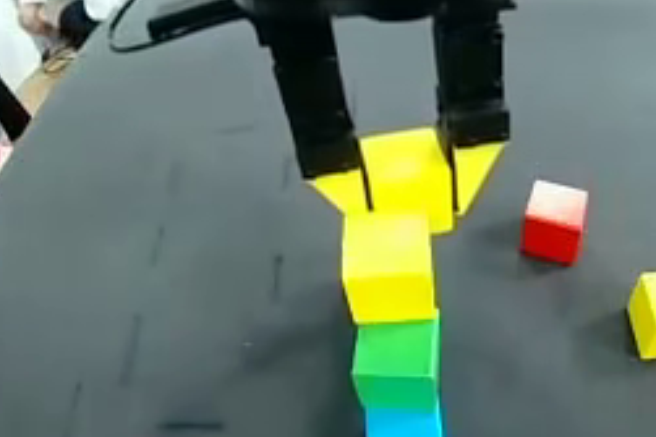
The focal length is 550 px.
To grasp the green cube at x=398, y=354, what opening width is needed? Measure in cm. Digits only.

3.0

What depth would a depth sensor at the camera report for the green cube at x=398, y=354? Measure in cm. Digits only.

19.5

